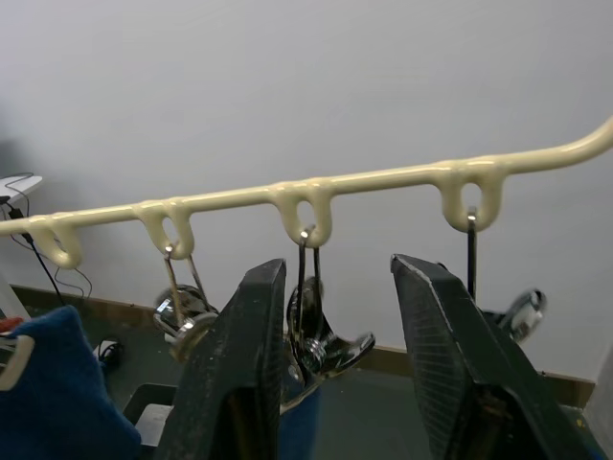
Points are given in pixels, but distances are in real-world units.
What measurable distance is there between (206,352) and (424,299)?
46 mm

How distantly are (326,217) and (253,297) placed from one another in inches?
2.74

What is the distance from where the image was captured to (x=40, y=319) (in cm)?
18.2

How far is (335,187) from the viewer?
5.23 inches

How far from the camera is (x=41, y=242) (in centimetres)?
16.4

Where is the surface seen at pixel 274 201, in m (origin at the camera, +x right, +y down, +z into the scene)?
(-0.012, -0.009, 0.142)

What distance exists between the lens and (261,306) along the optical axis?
2.94 inches

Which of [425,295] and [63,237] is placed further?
[63,237]

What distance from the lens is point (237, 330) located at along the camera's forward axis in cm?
6.9

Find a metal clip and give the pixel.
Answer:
(320, 342)

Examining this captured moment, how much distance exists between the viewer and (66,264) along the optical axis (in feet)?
0.567

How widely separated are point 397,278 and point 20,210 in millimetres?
1062

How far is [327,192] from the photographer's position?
0.433ft

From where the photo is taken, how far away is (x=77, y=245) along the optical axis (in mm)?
169

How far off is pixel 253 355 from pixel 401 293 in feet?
0.168

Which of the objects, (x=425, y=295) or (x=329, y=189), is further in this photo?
(x=329, y=189)

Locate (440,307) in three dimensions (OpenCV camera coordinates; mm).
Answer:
(26, 16, 72)
